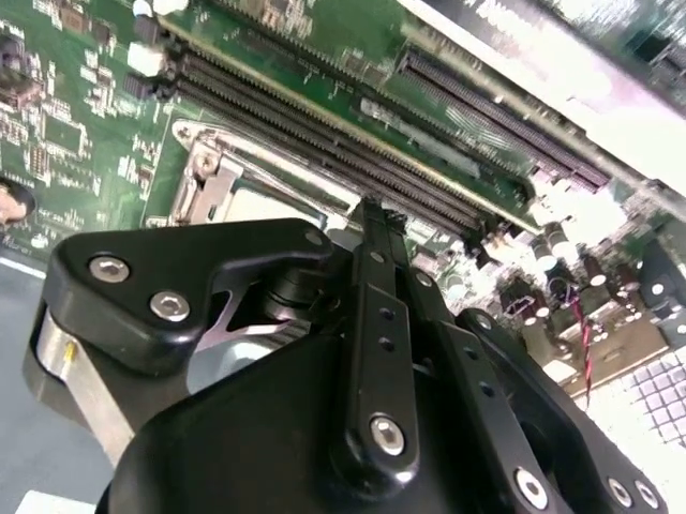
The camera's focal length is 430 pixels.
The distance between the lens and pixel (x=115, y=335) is 68 millimetres.
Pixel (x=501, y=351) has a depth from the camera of 106 millimetres.
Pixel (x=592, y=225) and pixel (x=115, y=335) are 183 millimetres apart.
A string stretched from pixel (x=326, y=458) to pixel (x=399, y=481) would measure 11 millimetres.
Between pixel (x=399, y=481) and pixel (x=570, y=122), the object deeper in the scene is pixel (x=570, y=122).
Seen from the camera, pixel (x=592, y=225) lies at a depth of 179 millimetres.
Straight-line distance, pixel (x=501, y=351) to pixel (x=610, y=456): 31 millimetres.
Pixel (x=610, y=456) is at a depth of 82 millimetres.
